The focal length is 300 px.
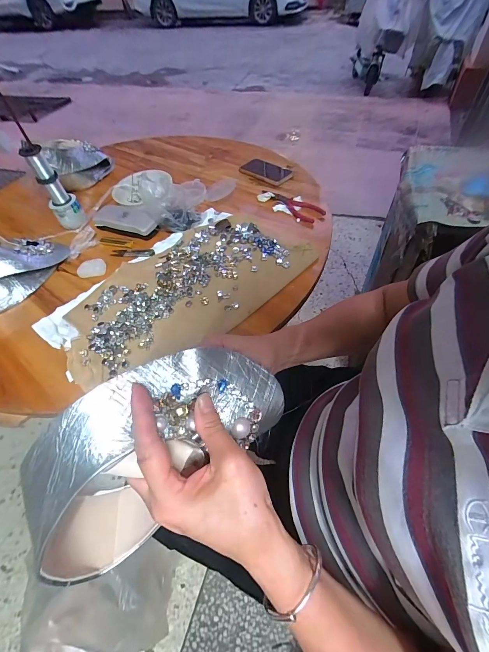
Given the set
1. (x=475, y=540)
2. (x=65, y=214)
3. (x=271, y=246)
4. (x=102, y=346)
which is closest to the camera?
(x=475, y=540)

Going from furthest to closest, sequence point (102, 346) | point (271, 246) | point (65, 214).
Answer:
1. point (65, 214)
2. point (271, 246)
3. point (102, 346)

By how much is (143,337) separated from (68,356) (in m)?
0.121

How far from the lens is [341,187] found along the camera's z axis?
5.938 ft

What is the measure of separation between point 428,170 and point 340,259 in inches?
38.04

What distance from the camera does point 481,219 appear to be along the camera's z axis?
585mm

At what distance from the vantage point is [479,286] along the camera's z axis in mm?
236

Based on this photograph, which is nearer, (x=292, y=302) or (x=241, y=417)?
(x=241, y=417)

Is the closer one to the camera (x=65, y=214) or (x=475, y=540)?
(x=475, y=540)

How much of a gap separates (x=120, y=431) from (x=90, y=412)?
0.026 m

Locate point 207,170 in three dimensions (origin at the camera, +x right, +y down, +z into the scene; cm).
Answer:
(-10.2, -43.2, 84.4)

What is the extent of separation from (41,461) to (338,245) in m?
1.750

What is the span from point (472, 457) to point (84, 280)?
0.655 metres

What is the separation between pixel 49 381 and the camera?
19.05 inches

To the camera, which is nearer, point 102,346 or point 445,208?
point 102,346

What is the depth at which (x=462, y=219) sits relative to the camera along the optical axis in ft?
1.962

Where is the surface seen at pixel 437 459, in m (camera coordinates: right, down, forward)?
(0.131, 0.091, 0.206)

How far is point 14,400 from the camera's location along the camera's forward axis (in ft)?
1.525

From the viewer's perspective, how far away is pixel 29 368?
0.503 m

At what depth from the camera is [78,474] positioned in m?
0.207

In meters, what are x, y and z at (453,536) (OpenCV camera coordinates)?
(0.123, 0.123, 0.177)

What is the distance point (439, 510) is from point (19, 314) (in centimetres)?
68.4

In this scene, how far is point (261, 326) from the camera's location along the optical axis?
0.520m
